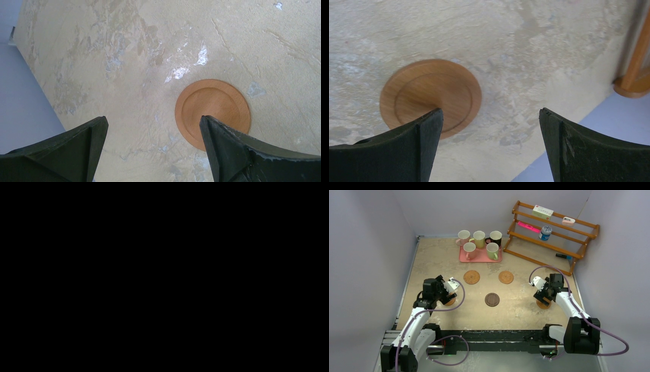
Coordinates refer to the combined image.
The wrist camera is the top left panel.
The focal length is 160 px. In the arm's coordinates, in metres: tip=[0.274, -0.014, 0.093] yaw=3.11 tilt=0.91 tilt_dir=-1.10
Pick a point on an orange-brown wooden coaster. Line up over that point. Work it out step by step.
Orange-brown wooden coaster: pixel (212, 110)
Going straight down, the gripper lands at: (186, 108)
Error right in the picture ~ 0.032 m
Error up in the picture ~ 0.001 m
Picture right, in the arm's axes = (cos(yaw), sin(yaw)) = (cos(3.11), sin(3.11)) = (-1.000, 0.032)
Picture up, in the arm's axes = (-sin(yaw), cos(yaw)) = (-0.032, -1.000)
Move = error right * picture right + error up * picture up = 0.032 * (-1.000, 0.032) + 0.001 * (-0.032, -1.000) = (-0.032, 0.000) m
Target = tip + move = (0.274, -0.014) + (-0.032, 0.000) = (0.242, -0.014) m
Length of the move = sqrt((-0.032)**2 + 0.000**2) = 0.032 m
Lined up to begin with (within 0.02 m)? 0.032 >= 0.02, so no
